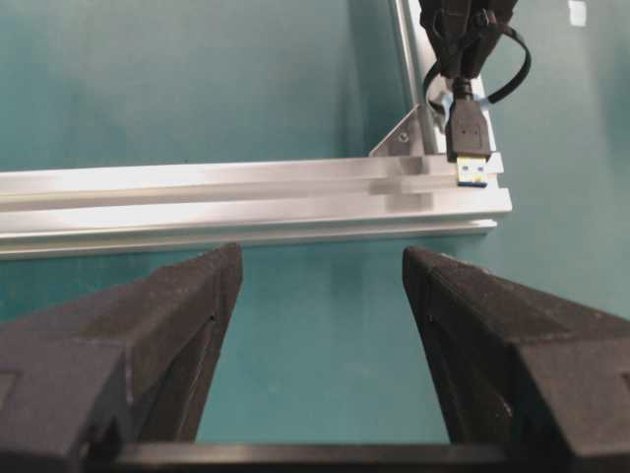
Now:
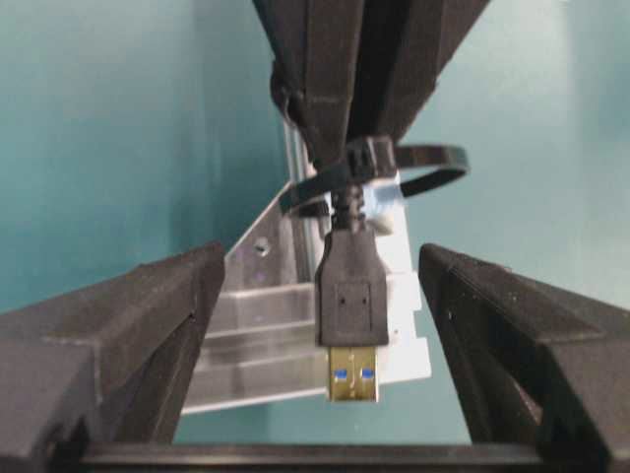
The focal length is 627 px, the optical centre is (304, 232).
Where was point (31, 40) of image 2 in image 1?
[253, 38]
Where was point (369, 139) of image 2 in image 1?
[483, 9]
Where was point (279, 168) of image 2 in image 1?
[403, 114]
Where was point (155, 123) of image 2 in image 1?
[326, 85]
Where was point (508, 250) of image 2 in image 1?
[556, 171]
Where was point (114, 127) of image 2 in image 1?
[302, 86]
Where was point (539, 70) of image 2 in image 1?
[568, 67]
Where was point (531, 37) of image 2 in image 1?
[561, 48]
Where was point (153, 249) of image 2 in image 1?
[326, 156]
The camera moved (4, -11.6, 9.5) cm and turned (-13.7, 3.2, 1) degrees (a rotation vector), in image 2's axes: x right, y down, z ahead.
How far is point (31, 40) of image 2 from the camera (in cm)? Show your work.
Same point in image 1: (253, 38)
Lens distortion: small
With the camera's turn undone = (253, 38) rotated by (13.7, -3.2, -1) degrees = (204, -144)
Shift in y = -144 - 40 = -184 px
Pixels from centre = -144 - 232 = -376 px
Depth = (focal length * move down - pixels from centre * move ahead) / shift = (627 * (-11.6) - (-376) * 9.5) / (-184) = (-7273.2 - (-3572)) / (-184) = -3701.2 / (-184) = 20.1 cm
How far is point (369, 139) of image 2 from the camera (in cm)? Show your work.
Same point in image 1: (483, 9)
Lens distortion: small
With the camera's turn undone = (483, 9) rotated by (13.7, -3.2, -1) degrees = (460, -178)
Shift in y = -178 - 139 = -317 px
Pixels from centre = -178 - 232 = -410 px
Depth = (focal length * move down - pixels from centre * move ahead) / shift = (627 * (-11.6) - (-410) * 9.5) / (-317) = (-7273.2 - (-3895)) / (-317) = -3378.2 / (-317) = 10.7 cm
